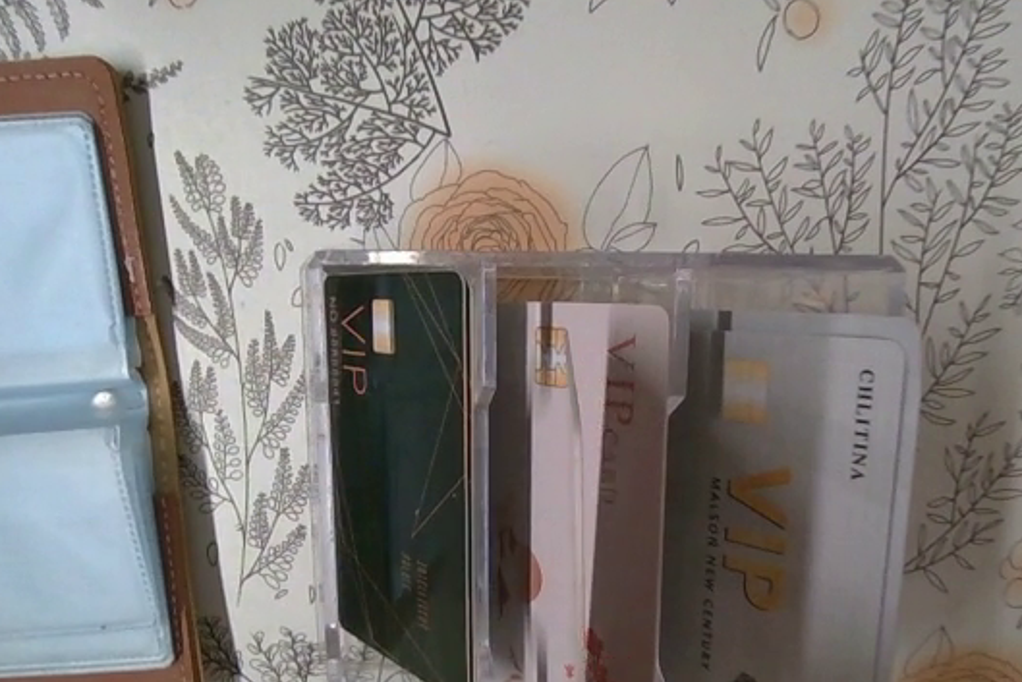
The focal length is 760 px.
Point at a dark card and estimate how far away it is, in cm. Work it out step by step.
Location: (397, 325)
Endpoints: (396, 273), (405, 667)
Span in pixels = √((405 − 396)² + (667 − 273)²) = 394 px
Actual span ≈ 8.4 cm
Depth = focal length × actual span / span in pixels = 760 × 8.4 / 394 = 16.2 cm
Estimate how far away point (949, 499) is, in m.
0.188
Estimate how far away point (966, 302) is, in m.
0.179
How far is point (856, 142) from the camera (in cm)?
17.3
